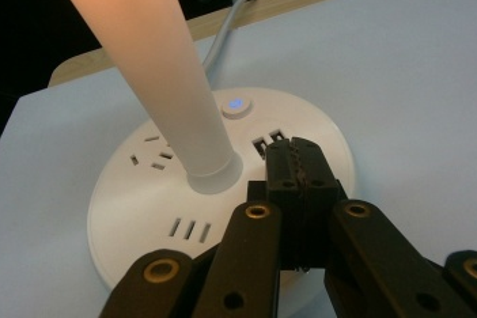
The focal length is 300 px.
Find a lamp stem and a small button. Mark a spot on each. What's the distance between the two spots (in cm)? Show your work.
Lamp stem: pixel (158, 80), depth: about 7.9 cm
Small button: pixel (237, 105), depth: about 14.6 cm
Offset in the image plane: about 1.7 cm
Depth offset = 14.6 - 7.9 = 6.7 cm
Distance = sqrt(offset in the image plane^2 + depth offset^2) = sqrt(1.7^2 + 6.7^2) = 6.9 cm
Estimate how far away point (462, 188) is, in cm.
13.2
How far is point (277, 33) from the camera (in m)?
0.247
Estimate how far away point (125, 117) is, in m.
0.212
